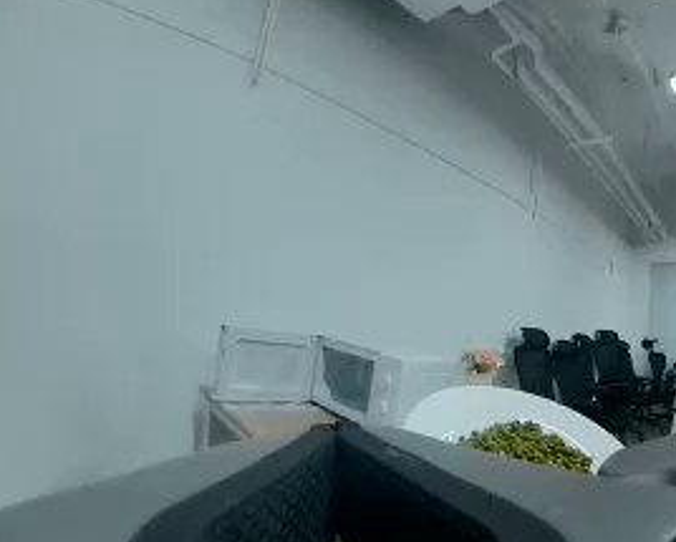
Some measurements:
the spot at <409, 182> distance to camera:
2131 millimetres
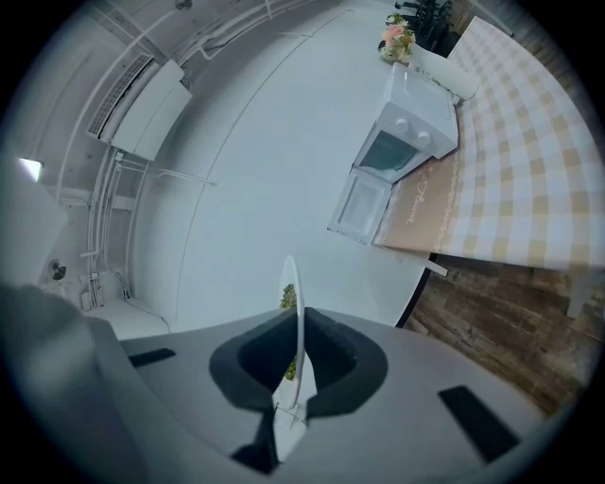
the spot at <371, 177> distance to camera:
651 millimetres
